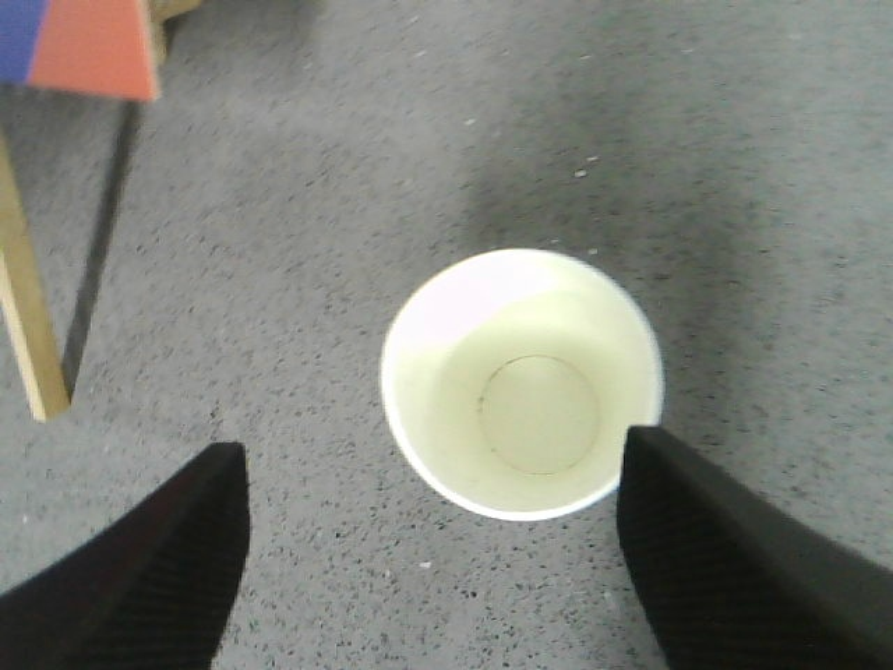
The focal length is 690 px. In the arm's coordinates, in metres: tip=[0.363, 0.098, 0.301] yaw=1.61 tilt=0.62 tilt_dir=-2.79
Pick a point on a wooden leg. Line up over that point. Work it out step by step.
Wooden leg: pixel (31, 293)
Spot straight below the gripper: (518, 462)
Offset right in the picture ≈ -0.238 m
Offset up in the picture ≈ 0.082 m
Picture right, in the arm's axes = (cos(yaw), sin(yaw)) = (cos(1.61), sin(1.61)) = (-0.039, 0.999)
Picture up, in the arm's axes = (-sin(yaw), cos(yaw)) = (-0.999, -0.039)
Move = offset right × picture right + offset up × picture up = -0.238 × (-0.039, 0.999) + 0.082 × (-0.999, -0.039) = (-0.073, -0.241) m
New position = tip + move = (0.363, 0.098) + (-0.073, -0.241) = (0.290, -0.143) m
Length of the move = √((-0.073)² + (-0.241)²) = 0.252 m
Already lined up (within 0.02 m)? 0.252 ≥ 0.02, so no
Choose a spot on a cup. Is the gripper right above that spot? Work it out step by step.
Cup: pixel (523, 384)
Spot straight below the gripper: (518, 462)
Offset right in the picture ≈ 0.003 m
Offset up in the picture ≈ 0.038 m
Picture right, in the arm's axes = (cos(yaw), sin(yaw)) = (cos(1.61), sin(1.61)) = (-0.039, 0.999)
Picture up, in the arm's axes = (-sin(yaw), cos(yaw)) = (-0.999, -0.039)
Move = offset right × picture right + offset up × picture up = 0.003 × (-0.039, 0.999) + 0.038 × (-0.999, -0.039) = (-0.038, 0.002) m
New position = tip + move = (0.363, 0.098) + (-0.038, 0.002) = (0.325, 0.100) m
Length of the move = √((-0.038)² + 0.002²) = 0.038 m
Lined up (within 0.02 m)? 0.038 ≥ 0.02, so no
